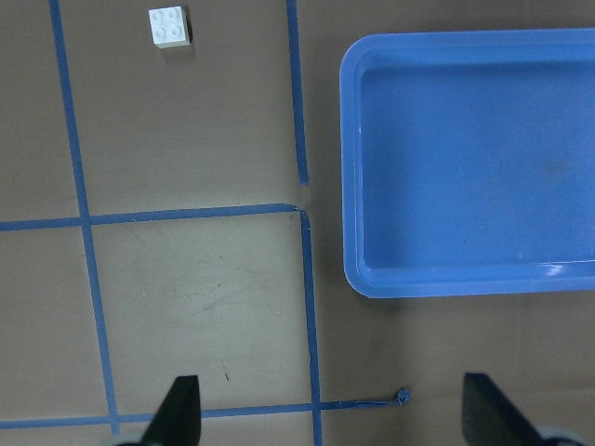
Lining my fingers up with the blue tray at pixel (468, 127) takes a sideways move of 6.5 inches to the right.
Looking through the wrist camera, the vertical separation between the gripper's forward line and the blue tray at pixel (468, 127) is 5.0 inches up.
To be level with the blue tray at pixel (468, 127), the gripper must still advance 12.6 inches.
